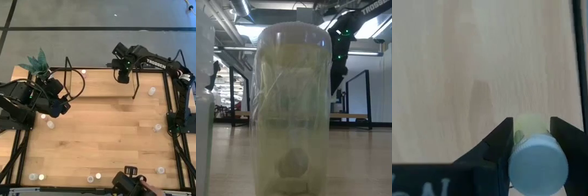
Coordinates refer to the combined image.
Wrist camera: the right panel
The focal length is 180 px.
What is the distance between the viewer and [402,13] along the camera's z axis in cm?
16.2

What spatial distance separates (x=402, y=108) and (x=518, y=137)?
12.9 centimetres

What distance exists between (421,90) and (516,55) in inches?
3.76

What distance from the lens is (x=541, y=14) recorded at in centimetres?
16.2

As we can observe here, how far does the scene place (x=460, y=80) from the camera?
0.560ft

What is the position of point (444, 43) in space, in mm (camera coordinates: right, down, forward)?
(-41, -50, 166)

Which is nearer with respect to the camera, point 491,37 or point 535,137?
point 535,137

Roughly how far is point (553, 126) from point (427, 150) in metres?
0.134

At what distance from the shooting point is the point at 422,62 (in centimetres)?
16.8

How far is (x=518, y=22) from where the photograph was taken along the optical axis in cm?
16.3

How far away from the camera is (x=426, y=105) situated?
17.4 centimetres

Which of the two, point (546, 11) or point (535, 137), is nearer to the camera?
point (535, 137)

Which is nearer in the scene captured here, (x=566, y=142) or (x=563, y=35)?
(x=566, y=142)

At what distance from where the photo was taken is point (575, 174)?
0.069m

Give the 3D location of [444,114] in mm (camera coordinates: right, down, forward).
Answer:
(-43, 16, 175)

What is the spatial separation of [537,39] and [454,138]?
12.6cm

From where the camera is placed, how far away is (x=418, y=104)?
0.174 metres
